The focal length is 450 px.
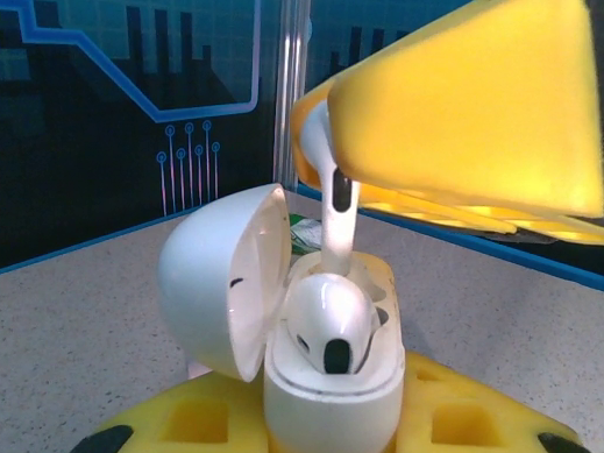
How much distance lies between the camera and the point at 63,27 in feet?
1.777

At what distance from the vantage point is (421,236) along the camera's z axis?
2.309 ft

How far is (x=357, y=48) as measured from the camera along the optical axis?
77.4cm

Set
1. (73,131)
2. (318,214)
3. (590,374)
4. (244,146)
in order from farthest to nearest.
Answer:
1. (244,146)
2. (318,214)
3. (73,131)
4. (590,374)

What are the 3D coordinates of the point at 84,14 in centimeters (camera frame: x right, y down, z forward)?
(-26.4, -25.8, 55.5)

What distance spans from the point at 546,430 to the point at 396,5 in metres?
0.768

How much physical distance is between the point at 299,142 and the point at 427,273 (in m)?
0.549

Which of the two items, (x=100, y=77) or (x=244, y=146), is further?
(x=244, y=146)

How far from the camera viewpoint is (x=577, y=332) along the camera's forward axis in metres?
0.486

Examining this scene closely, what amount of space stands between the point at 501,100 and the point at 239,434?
0.057 m

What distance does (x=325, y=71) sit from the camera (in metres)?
0.827

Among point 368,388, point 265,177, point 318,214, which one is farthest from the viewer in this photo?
point 265,177

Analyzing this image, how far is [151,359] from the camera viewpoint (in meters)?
0.412

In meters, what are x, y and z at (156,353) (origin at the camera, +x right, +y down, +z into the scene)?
(-0.132, 0.115, 0.421)

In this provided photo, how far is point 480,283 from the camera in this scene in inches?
22.68

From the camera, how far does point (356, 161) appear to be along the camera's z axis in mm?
66

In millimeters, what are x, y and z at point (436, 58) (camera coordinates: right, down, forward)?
(18, -23, 60)

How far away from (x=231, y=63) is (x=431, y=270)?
0.469 metres

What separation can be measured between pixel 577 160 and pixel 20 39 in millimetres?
606

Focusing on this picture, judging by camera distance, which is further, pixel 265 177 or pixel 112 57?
pixel 265 177

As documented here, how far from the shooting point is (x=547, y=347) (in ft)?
1.505

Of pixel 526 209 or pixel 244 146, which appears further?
pixel 244 146
